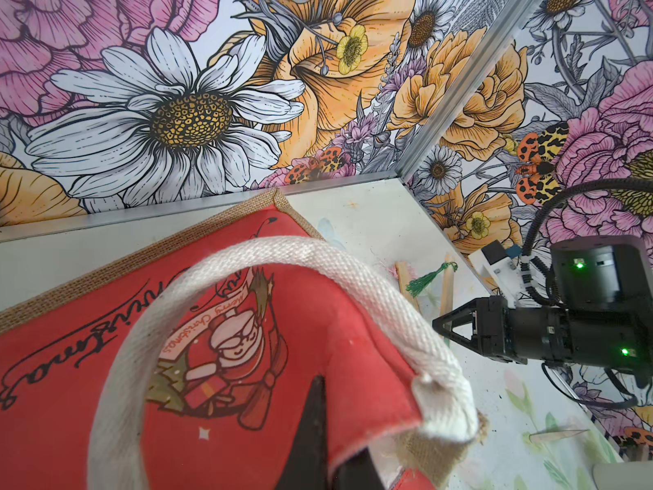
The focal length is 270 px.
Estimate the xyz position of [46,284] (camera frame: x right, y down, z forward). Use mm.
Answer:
(-319, 42, 321)

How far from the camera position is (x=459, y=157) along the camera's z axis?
68.1 cm

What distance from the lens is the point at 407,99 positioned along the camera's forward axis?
1.902 ft

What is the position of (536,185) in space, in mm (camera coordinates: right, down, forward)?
(447, -117, 571)

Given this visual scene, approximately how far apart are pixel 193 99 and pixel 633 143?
699 mm

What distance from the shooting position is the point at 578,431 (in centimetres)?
47.7

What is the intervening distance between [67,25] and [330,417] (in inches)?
14.45

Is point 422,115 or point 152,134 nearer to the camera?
point 152,134

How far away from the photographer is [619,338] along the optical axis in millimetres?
262

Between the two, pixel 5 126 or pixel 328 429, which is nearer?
pixel 328 429

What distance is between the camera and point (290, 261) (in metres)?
0.12

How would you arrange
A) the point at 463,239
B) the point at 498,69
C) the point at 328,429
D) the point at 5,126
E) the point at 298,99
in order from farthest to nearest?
1. the point at 463,239
2. the point at 498,69
3. the point at 298,99
4. the point at 5,126
5. the point at 328,429

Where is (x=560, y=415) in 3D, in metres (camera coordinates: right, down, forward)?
(0.421, 0.286, 0.493)

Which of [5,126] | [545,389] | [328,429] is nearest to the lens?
[328,429]

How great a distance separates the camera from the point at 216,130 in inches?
15.76

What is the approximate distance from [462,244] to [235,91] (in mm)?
634

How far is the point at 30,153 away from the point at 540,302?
1.987ft

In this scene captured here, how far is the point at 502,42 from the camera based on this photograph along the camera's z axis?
54.9cm

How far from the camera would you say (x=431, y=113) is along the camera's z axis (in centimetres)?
66.8

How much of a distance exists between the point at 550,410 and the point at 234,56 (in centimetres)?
73.2

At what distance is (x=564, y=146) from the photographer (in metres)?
0.52

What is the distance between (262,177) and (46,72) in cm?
30.4
